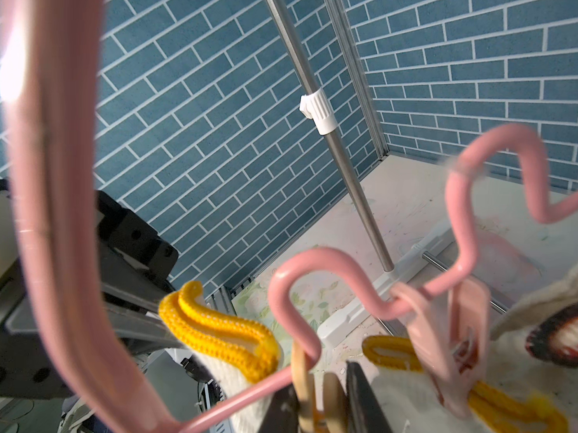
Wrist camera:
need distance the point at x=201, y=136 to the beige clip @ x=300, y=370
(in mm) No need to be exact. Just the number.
708
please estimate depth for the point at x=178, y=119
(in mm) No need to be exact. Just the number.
674
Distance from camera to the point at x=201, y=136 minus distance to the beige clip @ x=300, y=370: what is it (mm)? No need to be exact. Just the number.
630
